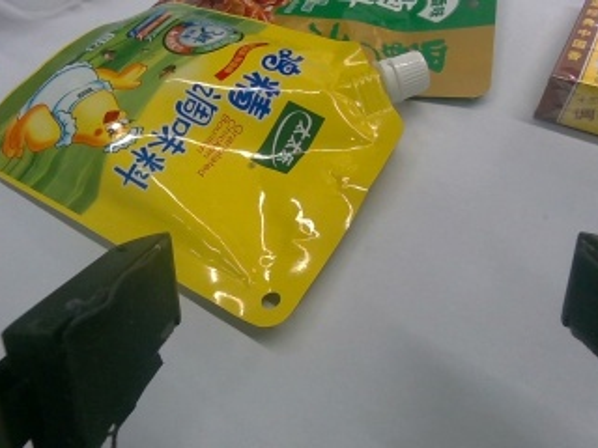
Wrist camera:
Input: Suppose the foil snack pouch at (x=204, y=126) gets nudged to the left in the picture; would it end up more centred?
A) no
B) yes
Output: A)
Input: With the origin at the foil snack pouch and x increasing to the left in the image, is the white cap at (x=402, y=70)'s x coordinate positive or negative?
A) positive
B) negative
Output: B)
